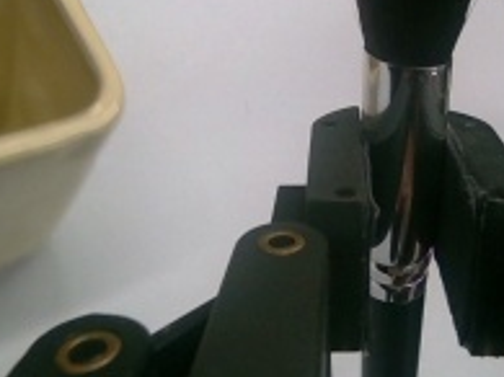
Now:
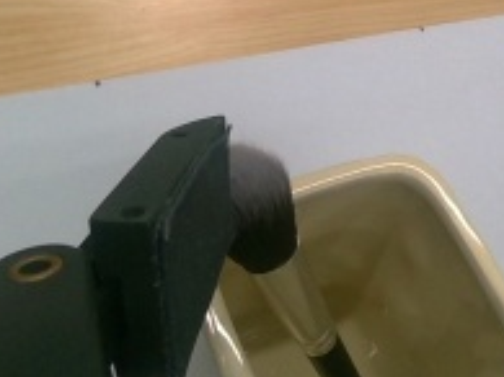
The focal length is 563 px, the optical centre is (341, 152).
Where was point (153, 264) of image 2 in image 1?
on the gripper
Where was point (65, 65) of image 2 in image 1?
out of view
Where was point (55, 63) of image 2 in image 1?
out of view
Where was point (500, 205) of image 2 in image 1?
[192, 56]
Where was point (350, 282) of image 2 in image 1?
out of view
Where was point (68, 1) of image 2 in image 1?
out of view
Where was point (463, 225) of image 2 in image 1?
out of view
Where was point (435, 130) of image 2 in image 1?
out of view
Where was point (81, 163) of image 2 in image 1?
out of view
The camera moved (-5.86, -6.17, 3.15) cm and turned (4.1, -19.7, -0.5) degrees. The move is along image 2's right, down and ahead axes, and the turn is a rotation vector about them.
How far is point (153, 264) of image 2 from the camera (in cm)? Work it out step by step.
Match in image 1: it moves with the camera, so can't triangulate
Depth by eye ≈ 7.1 cm
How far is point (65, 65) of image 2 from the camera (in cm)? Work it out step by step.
Match in image 1: out of view, so can't triangulate
Depth by eye ≈ 29.9 cm
